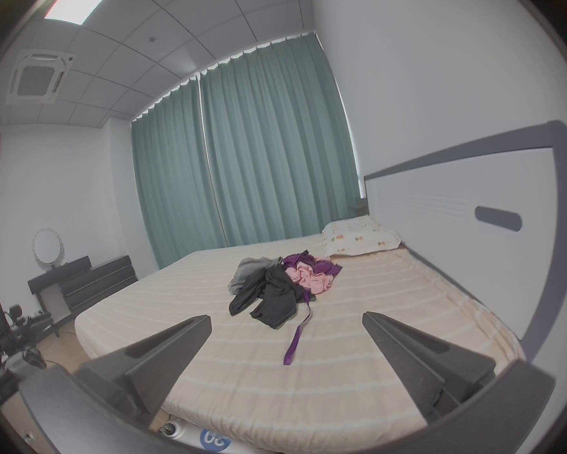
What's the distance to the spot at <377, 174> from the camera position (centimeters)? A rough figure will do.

105

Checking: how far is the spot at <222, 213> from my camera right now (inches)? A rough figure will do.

81

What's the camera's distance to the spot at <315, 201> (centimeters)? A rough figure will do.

183

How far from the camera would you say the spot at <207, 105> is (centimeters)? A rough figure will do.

180

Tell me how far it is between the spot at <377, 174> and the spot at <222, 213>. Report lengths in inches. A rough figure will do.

70

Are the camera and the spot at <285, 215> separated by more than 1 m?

yes

